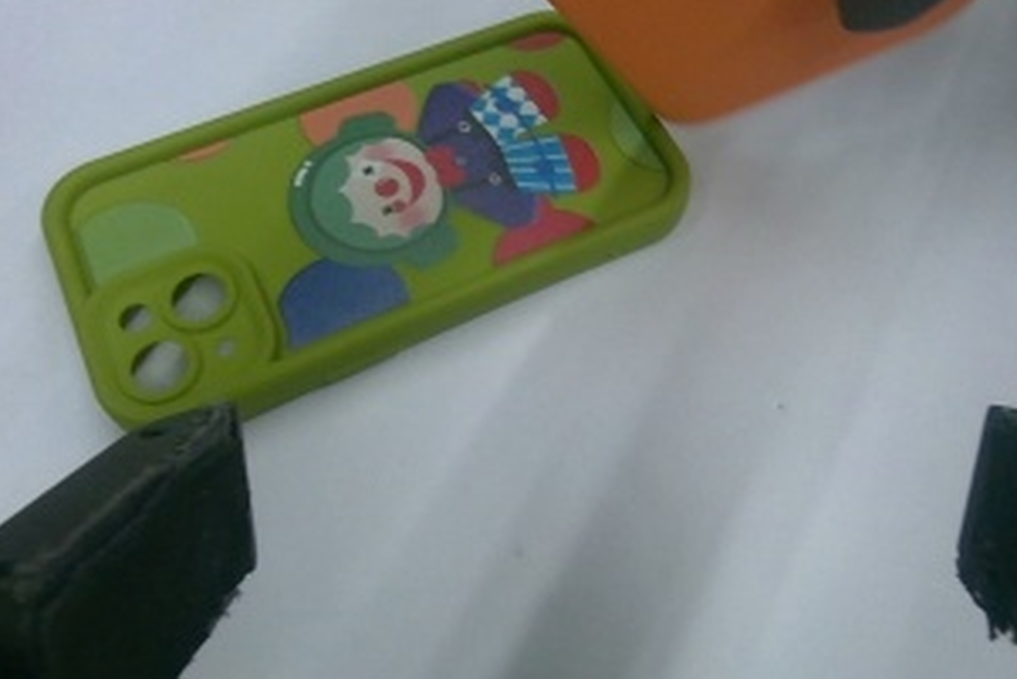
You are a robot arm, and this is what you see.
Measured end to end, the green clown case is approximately 14.9 cm.
